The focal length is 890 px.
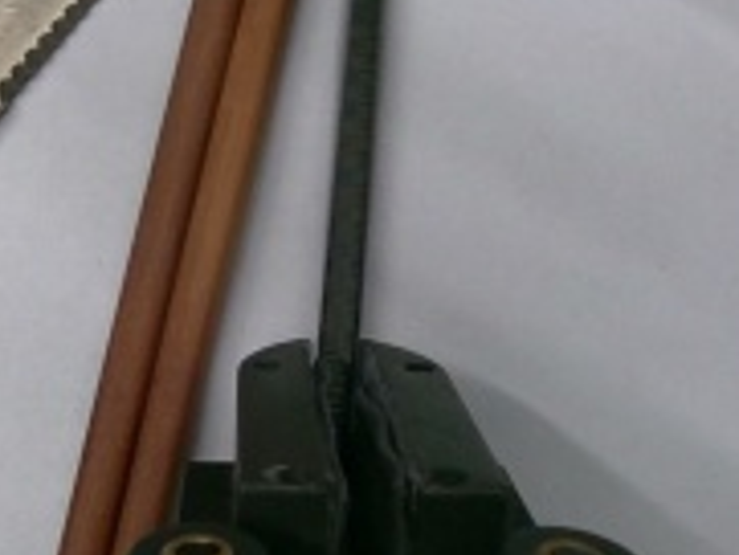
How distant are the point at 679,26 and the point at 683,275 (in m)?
0.04

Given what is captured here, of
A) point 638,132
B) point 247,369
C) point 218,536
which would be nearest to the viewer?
point 218,536

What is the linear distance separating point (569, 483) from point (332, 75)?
0.207 ft

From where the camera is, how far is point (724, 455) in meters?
0.11

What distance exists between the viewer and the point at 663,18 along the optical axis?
13.5 cm

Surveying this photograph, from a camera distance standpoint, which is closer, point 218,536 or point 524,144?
point 218,536

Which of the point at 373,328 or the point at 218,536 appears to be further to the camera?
the point at 373,328

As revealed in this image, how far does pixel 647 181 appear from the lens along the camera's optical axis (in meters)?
0.12

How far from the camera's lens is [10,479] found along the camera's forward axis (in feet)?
0.34

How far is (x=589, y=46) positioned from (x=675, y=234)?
30mm

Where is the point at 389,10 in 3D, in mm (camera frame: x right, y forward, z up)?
(2, 132, 38)

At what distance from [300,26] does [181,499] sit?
0.247ft

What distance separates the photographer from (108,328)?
0.368 ft

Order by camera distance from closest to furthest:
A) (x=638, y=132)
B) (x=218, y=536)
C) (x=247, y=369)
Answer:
(x=218, y=536), (x=247, y=369), (x=638, y=132)

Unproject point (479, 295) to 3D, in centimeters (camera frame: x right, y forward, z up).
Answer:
(1.4, 11.7, -0.3)

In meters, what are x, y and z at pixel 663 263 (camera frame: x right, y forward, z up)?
(0.037, 0.121, 0.001)

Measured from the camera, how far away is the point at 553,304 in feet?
0.39

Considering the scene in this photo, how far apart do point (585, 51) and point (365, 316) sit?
0.164ft

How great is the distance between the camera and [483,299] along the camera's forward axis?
0.12 m

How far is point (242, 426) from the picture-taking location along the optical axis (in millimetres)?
80

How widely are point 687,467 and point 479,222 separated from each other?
4.0 cm

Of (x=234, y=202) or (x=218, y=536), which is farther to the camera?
(x=234, y=202)

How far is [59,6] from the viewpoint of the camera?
0.413ft
